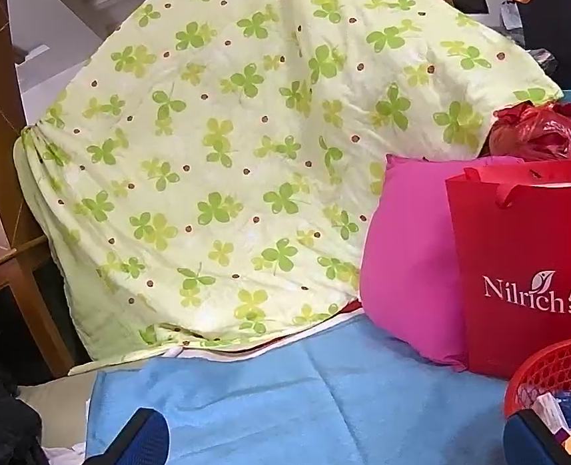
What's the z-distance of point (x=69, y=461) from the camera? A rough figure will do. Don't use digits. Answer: Six hundred seventy-four millimetres.
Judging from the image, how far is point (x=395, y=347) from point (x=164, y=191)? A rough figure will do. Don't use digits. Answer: Seven hundred sixty-five millimetres.
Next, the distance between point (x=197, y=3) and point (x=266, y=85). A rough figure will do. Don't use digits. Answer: Three hundred sixty-seven millimetres.
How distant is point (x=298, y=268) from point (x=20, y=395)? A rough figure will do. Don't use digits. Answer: Eight hundred sixty-nine millimetres.
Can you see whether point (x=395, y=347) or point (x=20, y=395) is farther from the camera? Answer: Point (x=20, y=395).
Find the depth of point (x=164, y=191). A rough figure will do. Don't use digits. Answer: One thousand one hundred forty-five millimetres.
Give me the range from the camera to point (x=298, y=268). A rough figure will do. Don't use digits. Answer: One thousand one hundred seven millimetres.
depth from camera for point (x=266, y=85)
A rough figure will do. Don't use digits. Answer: One thousand one hundred fifty-one millimetres.
